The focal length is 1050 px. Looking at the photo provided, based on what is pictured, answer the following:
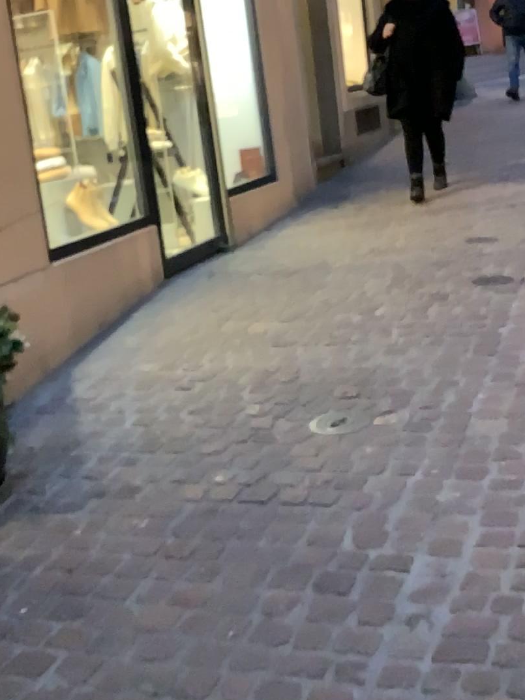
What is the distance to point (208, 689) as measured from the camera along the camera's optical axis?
7.44 feet

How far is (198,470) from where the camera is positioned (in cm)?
336

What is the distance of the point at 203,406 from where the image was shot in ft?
12.8

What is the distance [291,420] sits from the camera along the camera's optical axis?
3653 mm

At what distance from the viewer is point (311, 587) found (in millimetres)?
2609

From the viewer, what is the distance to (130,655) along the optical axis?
2420 millimetres

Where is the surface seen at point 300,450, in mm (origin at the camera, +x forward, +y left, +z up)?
(3408, -123, -316)

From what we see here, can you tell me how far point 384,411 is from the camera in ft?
11.9

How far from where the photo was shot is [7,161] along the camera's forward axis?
4.26m

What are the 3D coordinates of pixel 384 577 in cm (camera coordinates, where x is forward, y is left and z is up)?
(261, -29, -54)

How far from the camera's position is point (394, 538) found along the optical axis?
9.15ft
